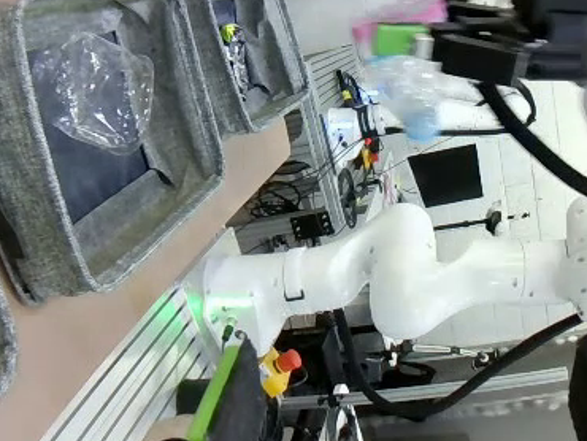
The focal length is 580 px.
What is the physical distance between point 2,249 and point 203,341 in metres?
0.596

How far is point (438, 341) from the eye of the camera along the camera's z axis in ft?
12.503

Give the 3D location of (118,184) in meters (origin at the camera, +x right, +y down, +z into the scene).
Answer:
(-0.177, -0.034, 0.562)

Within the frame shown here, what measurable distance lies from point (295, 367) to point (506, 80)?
2.726ft

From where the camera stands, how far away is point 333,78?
85.48 inches

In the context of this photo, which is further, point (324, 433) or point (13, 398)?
point (324, 433)

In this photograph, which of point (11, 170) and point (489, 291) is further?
point (489, 291)

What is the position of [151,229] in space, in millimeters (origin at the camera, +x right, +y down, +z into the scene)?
(-135, 9, 536)

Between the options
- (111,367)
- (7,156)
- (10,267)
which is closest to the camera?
(7,156)

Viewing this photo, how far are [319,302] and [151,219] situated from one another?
435mm

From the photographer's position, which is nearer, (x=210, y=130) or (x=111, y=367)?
(x=210, y=130)

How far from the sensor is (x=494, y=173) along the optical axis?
10.968 ft

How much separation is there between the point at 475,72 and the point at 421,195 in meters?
2.614

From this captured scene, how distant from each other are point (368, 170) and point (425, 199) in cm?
72.1

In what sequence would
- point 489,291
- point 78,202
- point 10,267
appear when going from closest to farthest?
point 10,267 → point 78,202 → point 489,291

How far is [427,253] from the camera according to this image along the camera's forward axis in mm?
888

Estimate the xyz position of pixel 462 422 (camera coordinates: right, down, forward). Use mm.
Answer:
(958, 1197, 3138)

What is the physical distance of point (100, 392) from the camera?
691mm

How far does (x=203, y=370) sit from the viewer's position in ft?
3.122

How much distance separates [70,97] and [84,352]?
22.7cm

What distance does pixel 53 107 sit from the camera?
18.64 inches

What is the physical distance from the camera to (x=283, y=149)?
107.0cm

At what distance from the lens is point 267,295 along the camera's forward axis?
3.109ft
